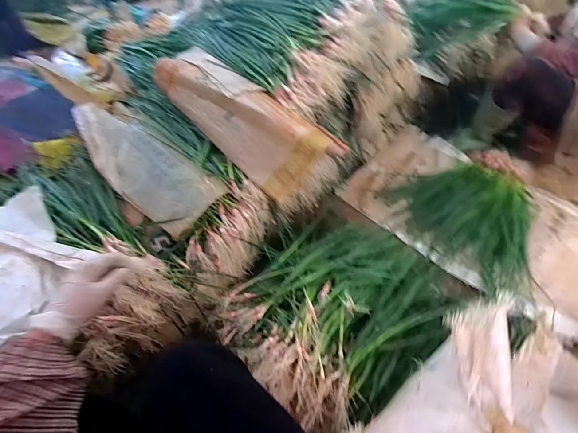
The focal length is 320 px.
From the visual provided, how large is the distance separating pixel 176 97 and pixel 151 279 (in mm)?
555

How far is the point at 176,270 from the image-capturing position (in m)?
0.786

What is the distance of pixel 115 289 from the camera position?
25.35 inches

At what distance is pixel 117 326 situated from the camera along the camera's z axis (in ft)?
2.229

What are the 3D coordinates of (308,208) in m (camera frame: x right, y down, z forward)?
(0.061, -0.024, 1.043)

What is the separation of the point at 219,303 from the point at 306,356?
247mm

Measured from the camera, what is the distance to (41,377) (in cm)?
34.8

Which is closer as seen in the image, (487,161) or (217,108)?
(217,108)

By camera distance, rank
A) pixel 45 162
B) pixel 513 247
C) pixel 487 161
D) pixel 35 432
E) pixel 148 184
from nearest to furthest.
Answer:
pixel 35 432 < pixel 148 184 < pixel 45 162 < pixel 513 247 < pixel 487 161

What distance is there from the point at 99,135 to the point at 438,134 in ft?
4.386

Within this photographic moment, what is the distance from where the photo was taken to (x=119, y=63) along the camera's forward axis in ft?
4.254

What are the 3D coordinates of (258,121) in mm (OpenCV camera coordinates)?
(-82, -249, 846)

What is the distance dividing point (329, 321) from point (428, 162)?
957mm

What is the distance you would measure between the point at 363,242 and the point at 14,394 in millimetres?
779

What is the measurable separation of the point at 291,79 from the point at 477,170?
2.734 ft

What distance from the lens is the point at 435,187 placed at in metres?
1.220

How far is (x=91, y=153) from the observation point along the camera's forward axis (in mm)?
848

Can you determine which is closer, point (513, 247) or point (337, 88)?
point (337, 88)

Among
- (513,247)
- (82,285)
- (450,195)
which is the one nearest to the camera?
(82,285)

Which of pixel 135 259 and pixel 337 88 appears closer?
pixel 135 259

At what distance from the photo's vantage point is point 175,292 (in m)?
0.764

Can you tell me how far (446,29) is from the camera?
1.362 meters

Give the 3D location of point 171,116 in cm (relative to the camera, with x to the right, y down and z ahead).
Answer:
(-39.2, -33.1, 105.9)
